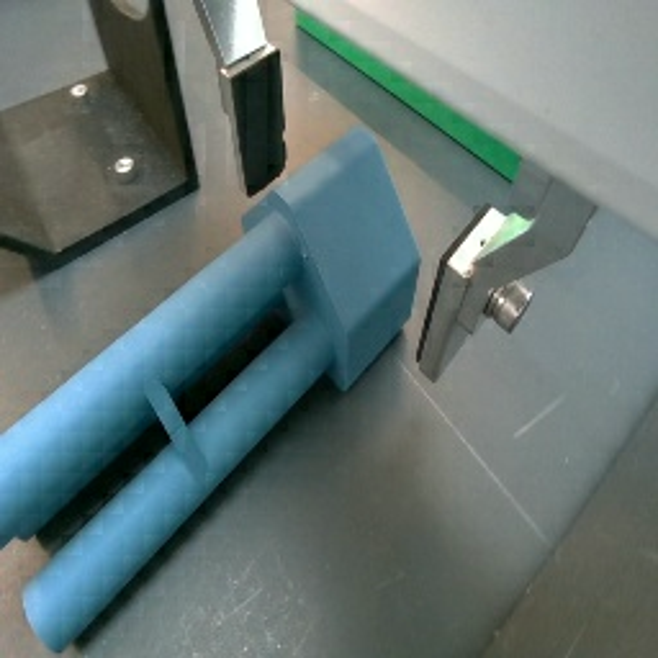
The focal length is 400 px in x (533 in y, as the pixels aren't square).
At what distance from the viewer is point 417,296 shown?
190mm

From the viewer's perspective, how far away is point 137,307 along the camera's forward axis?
0.605 ft

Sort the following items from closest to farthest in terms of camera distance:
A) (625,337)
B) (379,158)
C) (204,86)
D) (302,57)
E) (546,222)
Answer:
(546,222) < (379,158) < (625,337) < (204,86) < (302,57)

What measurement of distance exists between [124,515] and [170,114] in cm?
14.7

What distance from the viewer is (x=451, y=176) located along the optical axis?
0.772 feet

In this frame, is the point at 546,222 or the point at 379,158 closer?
the point at 546,222

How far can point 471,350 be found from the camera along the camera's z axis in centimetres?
17.6

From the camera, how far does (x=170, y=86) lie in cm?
18.9

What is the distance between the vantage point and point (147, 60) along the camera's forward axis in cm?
19.7

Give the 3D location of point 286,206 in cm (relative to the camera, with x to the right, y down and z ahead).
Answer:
(-1.1, -3.0, 13.0)

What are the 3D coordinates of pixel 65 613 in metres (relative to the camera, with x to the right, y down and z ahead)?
(-0.071, 0.060, 0.111)

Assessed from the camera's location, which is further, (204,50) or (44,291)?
(204,50)

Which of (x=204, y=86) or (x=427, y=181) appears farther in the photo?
(x=204, y=86)

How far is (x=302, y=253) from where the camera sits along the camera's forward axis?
0.136m

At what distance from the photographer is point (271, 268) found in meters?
0.131

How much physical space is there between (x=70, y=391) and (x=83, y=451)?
0.013 metres

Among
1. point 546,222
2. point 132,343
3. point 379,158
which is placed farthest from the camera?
point 379,158

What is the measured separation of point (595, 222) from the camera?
0.716 feet

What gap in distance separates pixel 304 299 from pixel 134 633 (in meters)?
0.098

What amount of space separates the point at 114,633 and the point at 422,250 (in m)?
0.174

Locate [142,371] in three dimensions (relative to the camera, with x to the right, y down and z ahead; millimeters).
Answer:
(-51, 9, 113)

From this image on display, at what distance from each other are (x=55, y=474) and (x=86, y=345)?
3.17 inches

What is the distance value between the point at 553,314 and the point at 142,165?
222mm
